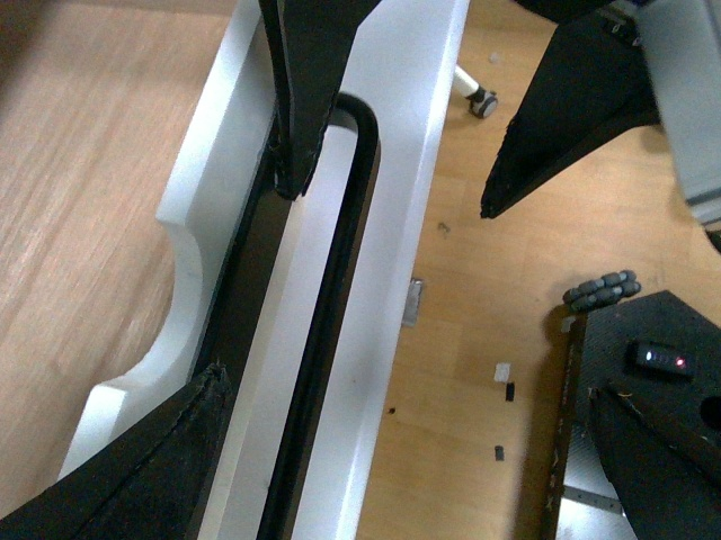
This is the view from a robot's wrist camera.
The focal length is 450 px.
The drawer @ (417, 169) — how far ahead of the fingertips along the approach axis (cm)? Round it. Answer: Roughly 24 centimeters
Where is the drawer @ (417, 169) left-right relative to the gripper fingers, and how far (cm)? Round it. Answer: 3 centimeters right
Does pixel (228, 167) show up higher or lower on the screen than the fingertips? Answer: Higher
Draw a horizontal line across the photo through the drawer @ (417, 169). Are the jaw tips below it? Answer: Yes
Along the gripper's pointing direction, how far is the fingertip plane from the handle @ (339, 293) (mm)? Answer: Roughly 38 millimeters
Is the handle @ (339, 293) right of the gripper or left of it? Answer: Left
